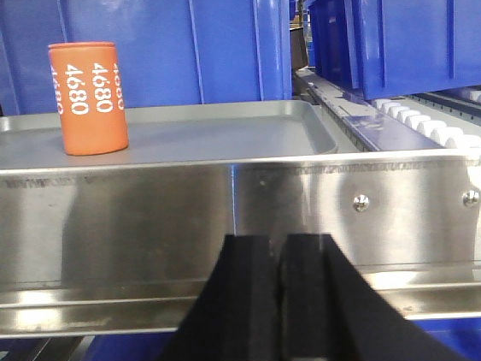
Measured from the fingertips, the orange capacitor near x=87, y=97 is 250 millimetres away.
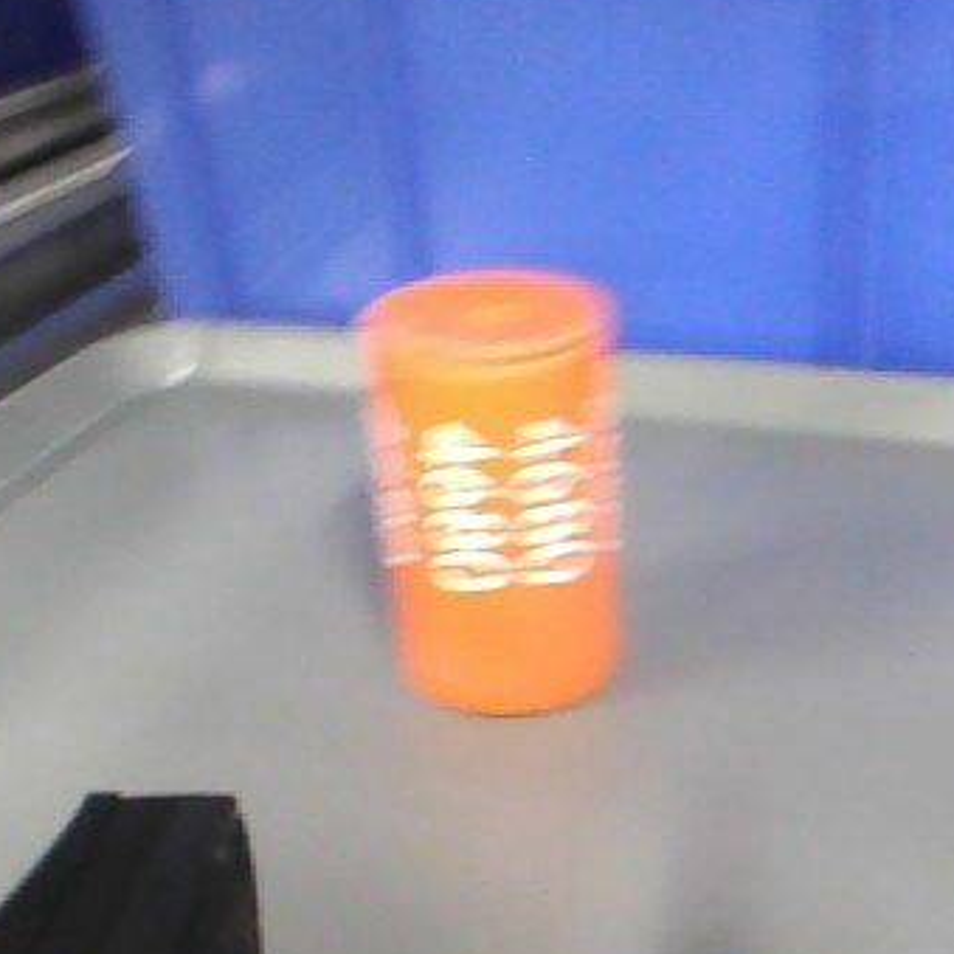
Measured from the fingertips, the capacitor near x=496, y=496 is 151 millimetres away.
